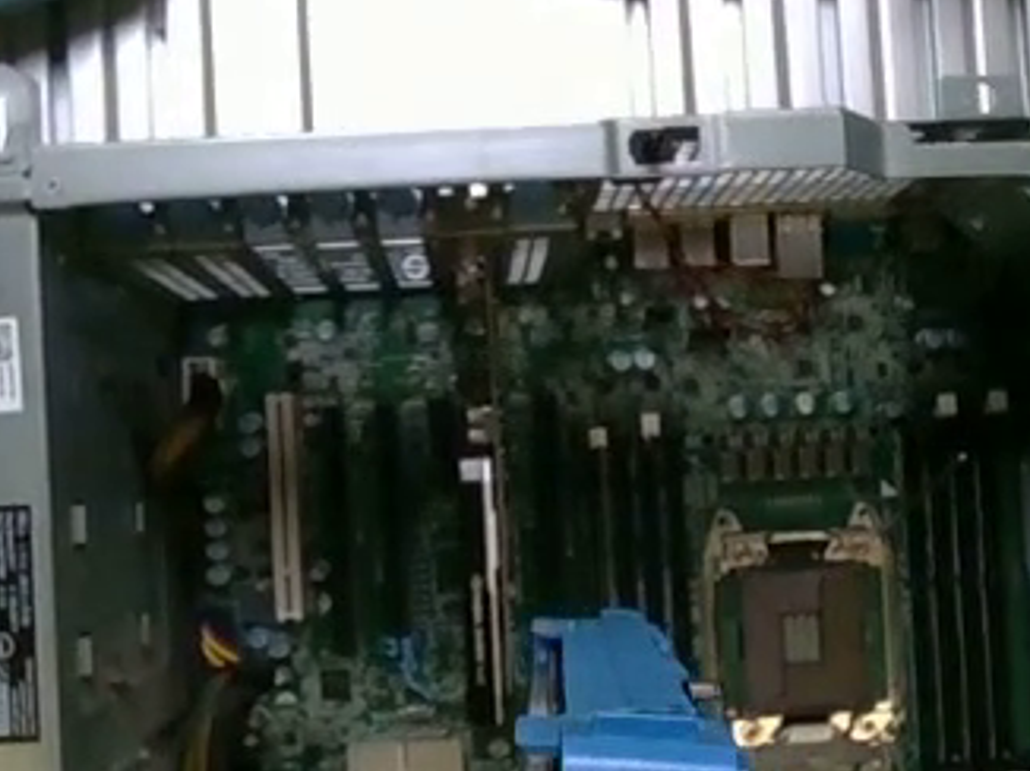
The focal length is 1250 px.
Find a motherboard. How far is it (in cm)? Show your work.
Pixel: (728, 431)
Endpoints: (201, 637), (1025, 618)
Size in pixels = √((1025 − 201)² + (637 − 618)²) = 824 px
True size ≈ 31.8 cm
Distance from the camera = focal length × true size ÷ size in pixels = 1250 × 31.8 ÷ 824 = 48.2 cm
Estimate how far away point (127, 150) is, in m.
0.34
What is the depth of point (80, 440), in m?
0.36
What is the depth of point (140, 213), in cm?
35.3
